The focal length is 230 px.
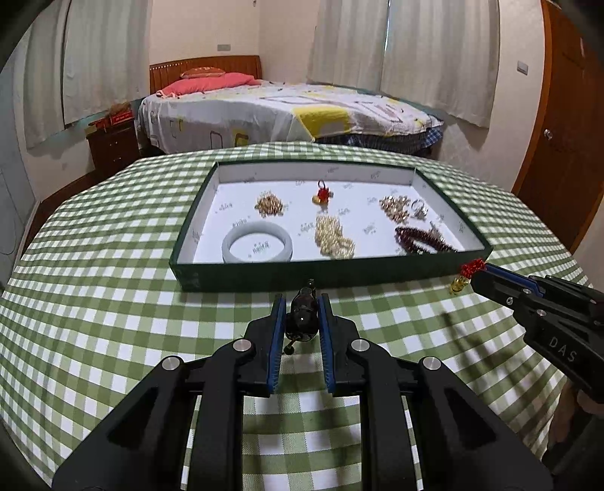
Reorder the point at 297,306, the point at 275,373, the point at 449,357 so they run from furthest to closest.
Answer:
the point at 449,357
the point at 297,306
the point at 275,373

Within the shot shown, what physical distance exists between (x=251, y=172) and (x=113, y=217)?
0.228 m

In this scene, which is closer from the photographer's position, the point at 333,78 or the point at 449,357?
the point at 449,357

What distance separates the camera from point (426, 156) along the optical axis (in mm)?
1535

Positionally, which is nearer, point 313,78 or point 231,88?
point 231,88

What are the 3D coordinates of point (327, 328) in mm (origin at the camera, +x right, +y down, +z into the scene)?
(11, 36, 93)

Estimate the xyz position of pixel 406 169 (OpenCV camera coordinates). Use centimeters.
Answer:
(17.7, -12.7, 35.5)

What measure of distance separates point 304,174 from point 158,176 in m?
0.268

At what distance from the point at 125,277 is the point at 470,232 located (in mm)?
403

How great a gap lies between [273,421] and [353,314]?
4.13 inches

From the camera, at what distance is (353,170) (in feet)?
1.149

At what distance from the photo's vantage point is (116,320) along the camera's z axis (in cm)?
14.9

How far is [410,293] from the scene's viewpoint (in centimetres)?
19.8

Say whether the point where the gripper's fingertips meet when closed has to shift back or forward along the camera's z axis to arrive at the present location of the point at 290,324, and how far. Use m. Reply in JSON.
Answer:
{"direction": "back", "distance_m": 0.020}

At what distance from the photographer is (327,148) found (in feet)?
1.740

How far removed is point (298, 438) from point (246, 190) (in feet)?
0.983

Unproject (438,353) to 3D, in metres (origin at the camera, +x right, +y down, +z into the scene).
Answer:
(0.111, 0.089, 0.150)

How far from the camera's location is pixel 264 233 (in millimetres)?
247

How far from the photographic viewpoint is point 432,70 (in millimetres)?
1094

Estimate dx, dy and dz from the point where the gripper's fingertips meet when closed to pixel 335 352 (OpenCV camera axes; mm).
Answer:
(12, 5, -53)

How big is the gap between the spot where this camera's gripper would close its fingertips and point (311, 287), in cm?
1.2

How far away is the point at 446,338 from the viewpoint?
0.525ft

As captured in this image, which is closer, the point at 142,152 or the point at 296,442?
the point at 296,442

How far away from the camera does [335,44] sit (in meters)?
1.469

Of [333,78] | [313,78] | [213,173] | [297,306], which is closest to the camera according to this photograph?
[297,306]

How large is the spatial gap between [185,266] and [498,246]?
40.7 centimetres

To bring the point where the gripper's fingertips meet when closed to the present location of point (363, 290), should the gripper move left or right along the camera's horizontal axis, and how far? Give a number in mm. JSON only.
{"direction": "right", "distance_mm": 55}
